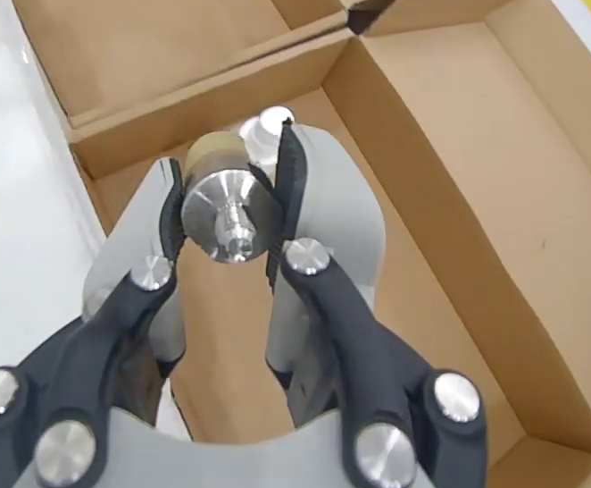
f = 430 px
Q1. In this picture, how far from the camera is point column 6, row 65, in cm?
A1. 28 centimetres

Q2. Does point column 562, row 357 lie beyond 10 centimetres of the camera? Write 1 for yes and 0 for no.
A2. 1

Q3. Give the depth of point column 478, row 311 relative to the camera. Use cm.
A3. 33 centimetres

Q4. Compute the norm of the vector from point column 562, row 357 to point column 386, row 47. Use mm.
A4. 233 millimetres

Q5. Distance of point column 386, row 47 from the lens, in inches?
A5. 12 inches

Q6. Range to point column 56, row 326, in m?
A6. 0.27 metres

